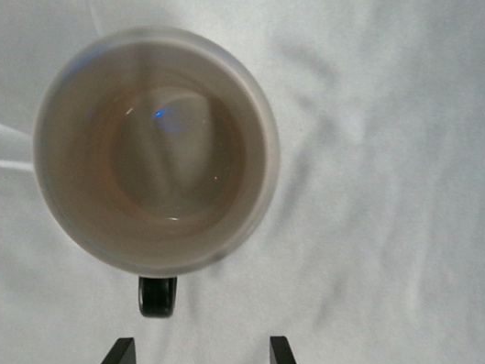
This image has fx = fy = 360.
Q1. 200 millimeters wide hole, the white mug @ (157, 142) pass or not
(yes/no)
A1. Yes

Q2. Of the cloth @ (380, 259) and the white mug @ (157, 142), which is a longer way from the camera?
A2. The cloth

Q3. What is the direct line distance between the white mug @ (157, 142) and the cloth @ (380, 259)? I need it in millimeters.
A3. 165 millimeters

